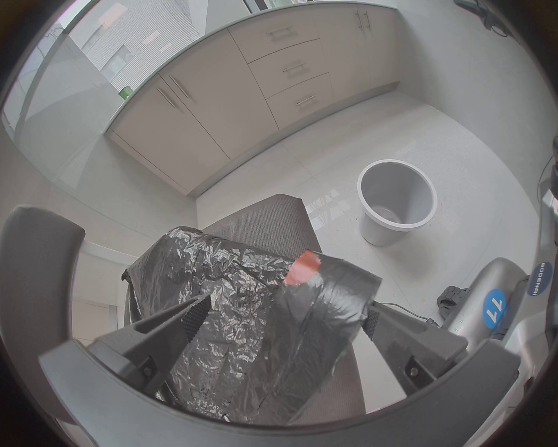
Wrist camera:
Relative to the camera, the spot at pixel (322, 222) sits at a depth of 64.5 cm.
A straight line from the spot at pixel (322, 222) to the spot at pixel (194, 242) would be 57.0 cm long.
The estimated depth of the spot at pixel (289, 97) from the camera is 73.2 cm.
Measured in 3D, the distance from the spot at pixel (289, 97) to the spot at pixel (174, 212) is 96.6 cm.
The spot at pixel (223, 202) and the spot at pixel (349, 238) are 77.0 cm apart.
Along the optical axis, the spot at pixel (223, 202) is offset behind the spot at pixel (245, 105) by 25.2 cm.
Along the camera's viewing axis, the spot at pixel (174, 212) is 77.8 cm out.
